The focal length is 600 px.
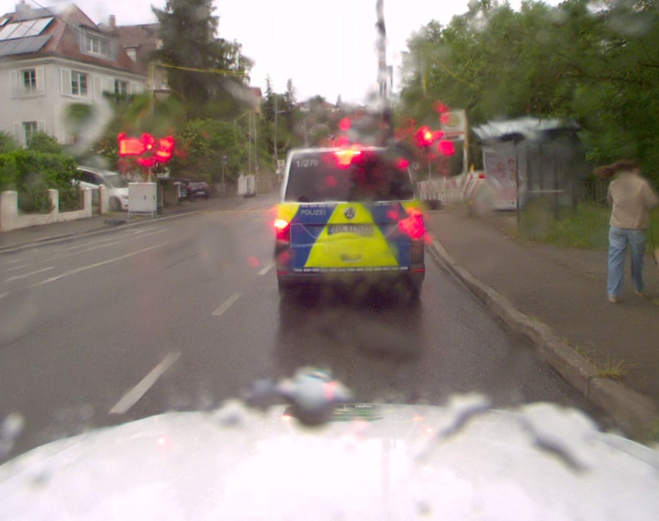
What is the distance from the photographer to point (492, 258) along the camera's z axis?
10323mm

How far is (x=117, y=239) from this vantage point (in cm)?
1560

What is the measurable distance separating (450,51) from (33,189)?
77.0 ft

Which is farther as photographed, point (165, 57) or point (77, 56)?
point (165, 57)

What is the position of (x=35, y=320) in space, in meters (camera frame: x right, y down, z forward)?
(-3.27, 0.63, 6.78)

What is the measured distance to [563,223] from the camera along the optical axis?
13.2 m

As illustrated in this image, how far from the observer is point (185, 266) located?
35.6ft

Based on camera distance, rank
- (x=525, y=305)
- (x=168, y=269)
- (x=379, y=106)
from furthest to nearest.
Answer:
1. (x=379, y=106)
2. (x=168, y=269)
3. (x=525, y=305)

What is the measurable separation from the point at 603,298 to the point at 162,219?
18.4 meters

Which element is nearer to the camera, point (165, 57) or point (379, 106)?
point (165, 57)

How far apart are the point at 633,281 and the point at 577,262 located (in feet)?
9.25

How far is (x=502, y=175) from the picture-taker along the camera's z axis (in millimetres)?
18812

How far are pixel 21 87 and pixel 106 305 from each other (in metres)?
32.4

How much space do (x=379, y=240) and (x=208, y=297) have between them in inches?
97.5

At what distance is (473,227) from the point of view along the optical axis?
1566cm

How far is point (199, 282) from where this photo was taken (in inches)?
362

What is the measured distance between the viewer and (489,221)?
17.2 m

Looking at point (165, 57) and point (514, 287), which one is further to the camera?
point (165, 57)

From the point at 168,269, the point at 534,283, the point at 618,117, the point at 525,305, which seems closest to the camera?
the point at 525,305

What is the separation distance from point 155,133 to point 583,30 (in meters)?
21.5

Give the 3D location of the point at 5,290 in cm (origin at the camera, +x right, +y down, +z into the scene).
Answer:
(-456, 39, 853)

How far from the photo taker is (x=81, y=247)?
1357cm

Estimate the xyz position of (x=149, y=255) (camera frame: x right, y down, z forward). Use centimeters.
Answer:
(-368, -14, 1230)
